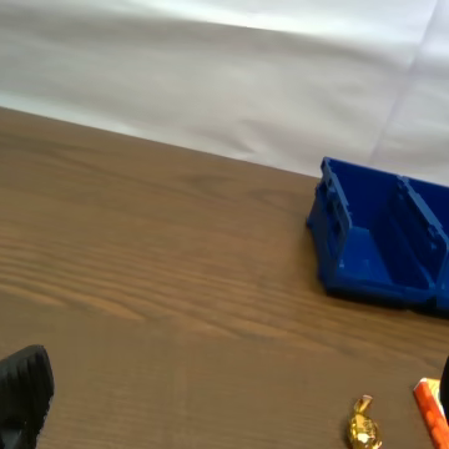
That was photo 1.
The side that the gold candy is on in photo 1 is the right.
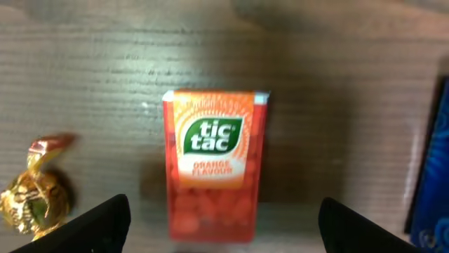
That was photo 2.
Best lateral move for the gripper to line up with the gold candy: left.
